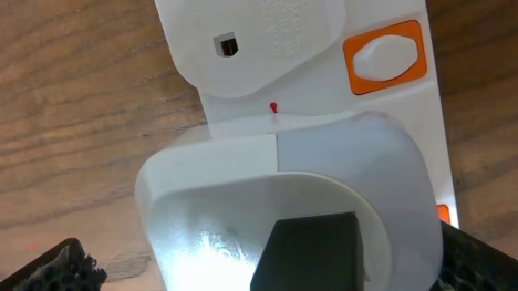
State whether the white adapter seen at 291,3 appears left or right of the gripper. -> It's right for the white adapter seen at 291,3.
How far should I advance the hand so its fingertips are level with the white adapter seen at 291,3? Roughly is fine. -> 1 in from the fingertips.
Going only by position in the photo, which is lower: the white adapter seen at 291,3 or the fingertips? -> The fingertips are lower in the photo.
